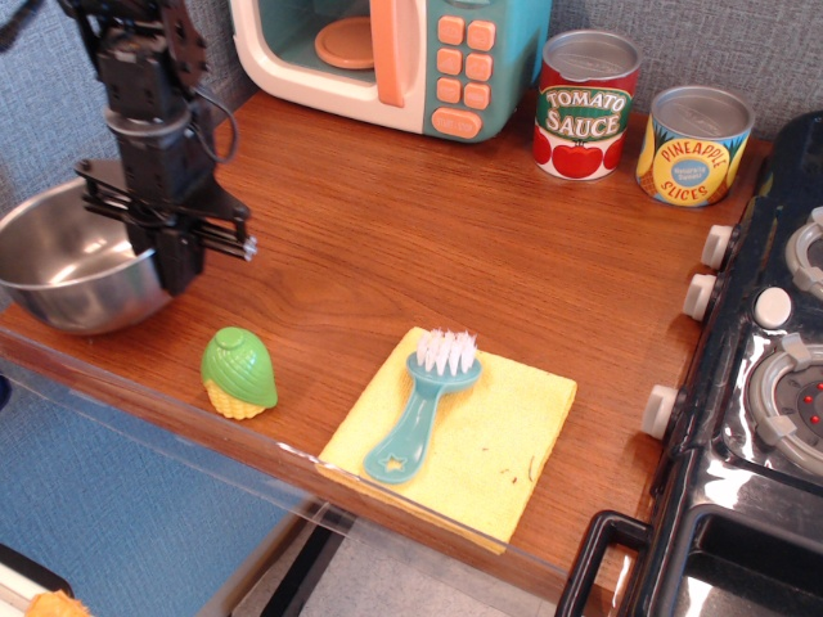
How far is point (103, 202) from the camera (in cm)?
43.2
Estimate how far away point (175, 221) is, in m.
0.419
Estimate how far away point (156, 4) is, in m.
0.332
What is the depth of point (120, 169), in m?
0.425
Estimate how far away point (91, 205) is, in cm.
43.6
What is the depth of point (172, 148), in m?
0.391
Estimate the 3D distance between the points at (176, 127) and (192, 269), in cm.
10.0
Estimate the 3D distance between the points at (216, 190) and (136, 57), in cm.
8.4
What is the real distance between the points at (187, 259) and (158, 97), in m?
0.094
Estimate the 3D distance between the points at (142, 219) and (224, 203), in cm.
5.0
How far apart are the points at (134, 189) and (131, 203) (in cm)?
1.8
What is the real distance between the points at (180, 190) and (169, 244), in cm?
3.1
